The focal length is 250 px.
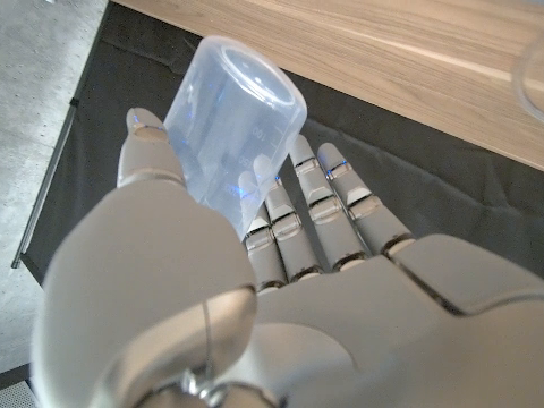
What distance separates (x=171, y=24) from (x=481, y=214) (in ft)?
2.898

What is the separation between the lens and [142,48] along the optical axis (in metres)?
0.803

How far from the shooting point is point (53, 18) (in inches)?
32.46

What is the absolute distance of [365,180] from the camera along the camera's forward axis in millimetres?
487

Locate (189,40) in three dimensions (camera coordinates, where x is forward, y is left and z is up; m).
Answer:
(0.716, 0.228, 0.418)

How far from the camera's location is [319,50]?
446mm

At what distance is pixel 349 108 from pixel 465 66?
22.3 cm

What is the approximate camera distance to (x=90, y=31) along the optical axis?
91.3cm

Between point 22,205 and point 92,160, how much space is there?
406 mm

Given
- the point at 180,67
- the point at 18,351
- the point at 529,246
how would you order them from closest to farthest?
the point at 529,246
the point at 180,67
the point at 18,351

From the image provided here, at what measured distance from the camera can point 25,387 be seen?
1.207 metres

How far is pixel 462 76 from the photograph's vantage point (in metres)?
0.327

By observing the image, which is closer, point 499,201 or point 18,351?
point 499,201

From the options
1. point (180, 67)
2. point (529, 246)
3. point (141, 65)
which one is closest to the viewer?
point (529, 246)

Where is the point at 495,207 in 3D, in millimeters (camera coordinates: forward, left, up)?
(415, -372, -7)

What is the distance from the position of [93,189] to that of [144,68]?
386 mm

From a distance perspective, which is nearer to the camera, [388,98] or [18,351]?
[388,98]

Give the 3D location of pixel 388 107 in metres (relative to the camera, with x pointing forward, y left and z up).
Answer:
(0.489, -0.225, 0.171)

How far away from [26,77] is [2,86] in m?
0.068

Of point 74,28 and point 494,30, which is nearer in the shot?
point 494,30

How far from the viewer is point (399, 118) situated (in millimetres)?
488

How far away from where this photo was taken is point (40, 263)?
891 mm

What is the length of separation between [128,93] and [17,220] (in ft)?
2.201
